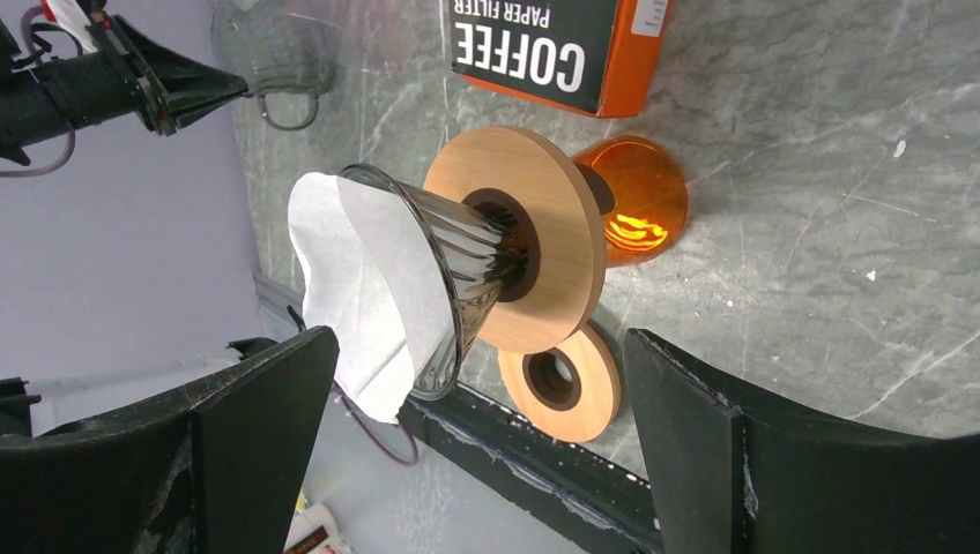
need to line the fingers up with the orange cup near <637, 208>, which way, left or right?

right

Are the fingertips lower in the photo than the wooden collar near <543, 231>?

yes

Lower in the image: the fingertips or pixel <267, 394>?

pixel <267, 394>

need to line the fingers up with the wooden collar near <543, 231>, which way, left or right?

right

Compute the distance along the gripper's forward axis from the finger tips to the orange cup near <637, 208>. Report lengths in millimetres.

141 millimetres

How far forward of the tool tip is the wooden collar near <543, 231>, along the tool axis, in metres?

0.086 metres

